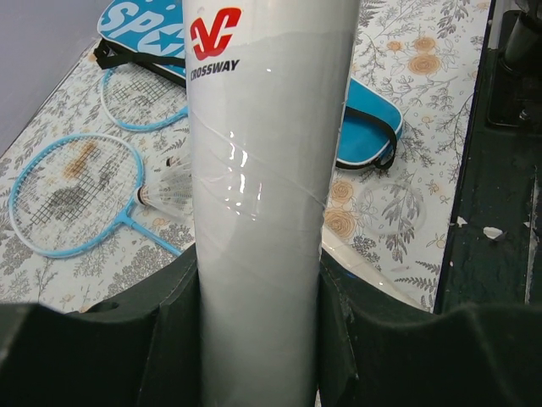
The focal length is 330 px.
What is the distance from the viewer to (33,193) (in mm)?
509

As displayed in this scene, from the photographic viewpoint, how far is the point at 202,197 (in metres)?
0.10

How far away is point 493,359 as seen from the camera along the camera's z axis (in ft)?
0.11

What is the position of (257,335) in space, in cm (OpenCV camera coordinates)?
(-0.2, 3.6, 9.4)

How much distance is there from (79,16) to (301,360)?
0.84m

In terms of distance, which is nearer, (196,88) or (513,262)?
(196,88)

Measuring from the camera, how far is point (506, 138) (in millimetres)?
361

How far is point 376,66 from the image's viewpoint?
1.506ft

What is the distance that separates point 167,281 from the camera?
93mm

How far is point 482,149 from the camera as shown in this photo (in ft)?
1.19

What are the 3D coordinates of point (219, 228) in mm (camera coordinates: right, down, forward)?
(-12, 6, 93)

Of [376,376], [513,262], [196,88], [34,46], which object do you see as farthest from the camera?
[34,46]

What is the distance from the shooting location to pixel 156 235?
0.41 meters

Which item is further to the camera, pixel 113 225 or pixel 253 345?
pixel 113 225

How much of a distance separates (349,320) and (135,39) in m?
0.68

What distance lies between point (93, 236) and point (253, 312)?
411 mm

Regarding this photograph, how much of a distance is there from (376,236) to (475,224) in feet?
0.32

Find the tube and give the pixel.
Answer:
(263, 170)
